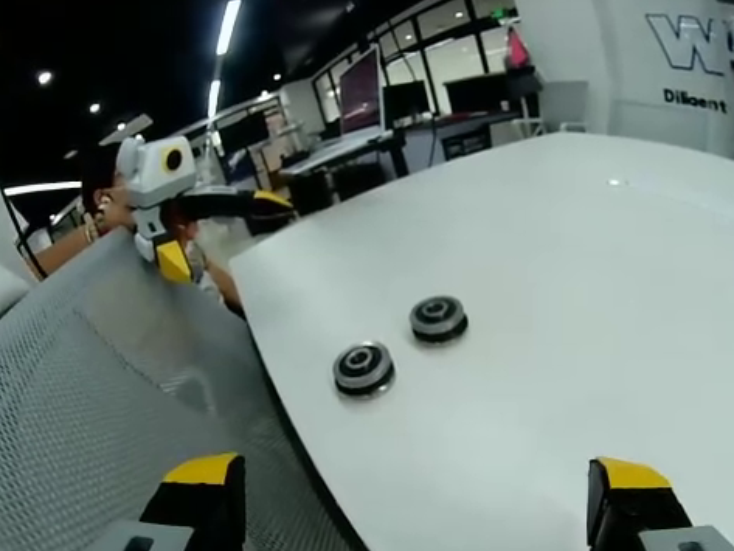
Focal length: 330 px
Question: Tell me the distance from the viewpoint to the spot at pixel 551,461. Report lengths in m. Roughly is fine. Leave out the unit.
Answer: 0.13

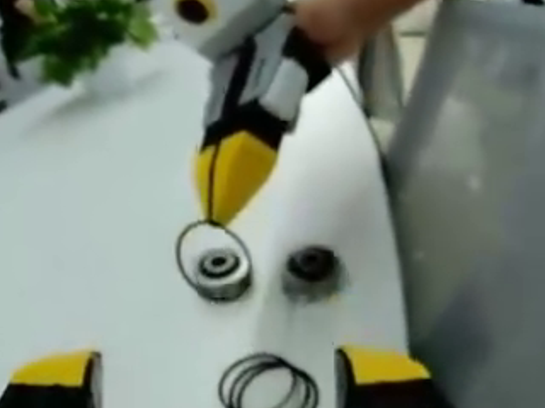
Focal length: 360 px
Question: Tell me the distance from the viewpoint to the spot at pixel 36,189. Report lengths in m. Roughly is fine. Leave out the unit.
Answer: 0.43

